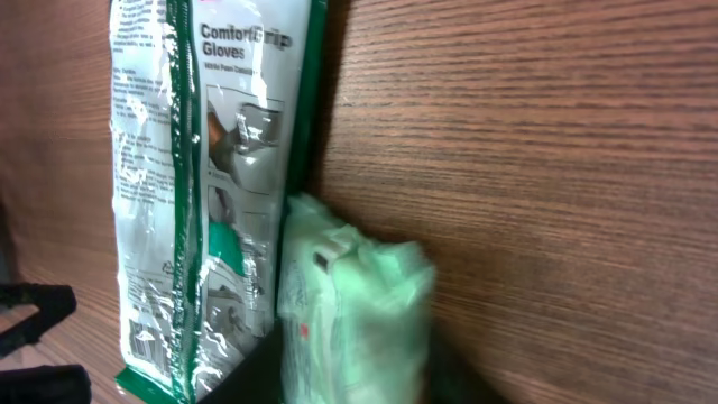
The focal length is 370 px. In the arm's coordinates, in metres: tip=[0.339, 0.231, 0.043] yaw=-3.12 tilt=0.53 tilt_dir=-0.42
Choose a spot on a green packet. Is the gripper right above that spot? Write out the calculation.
Green packet: pixel (357, 281)
Where the gripper would land: (395, 292)
Error right in the picture ≈ -0.013 m
Error up in the picture ≈ 0.001 m
Picture right, in the arm's axes = (cos(yaw), sin(yaw)) = (cos(-3.12), sin(-3.12)) = (-1.000, -0.022)
Picture up, in the arm's axes = (-sin(yaw), cos(yaw)) = (0.022, -1.000)
Move = error right · picture right + error up · picture up = -0.013 · (-1.000, -0.022) + 0.001 · (0.022, -1.000) = (0.013, -0.001) m
Goal = tip + move = (0.339, 0.231) + (0.013, -0.001) = (0.352, 0.230) m
Length of the move = √(0.013² + (-0.001)²) = 0.013 m
Lined up (within 0.02 m)? 0.013 < 0.02, so yes
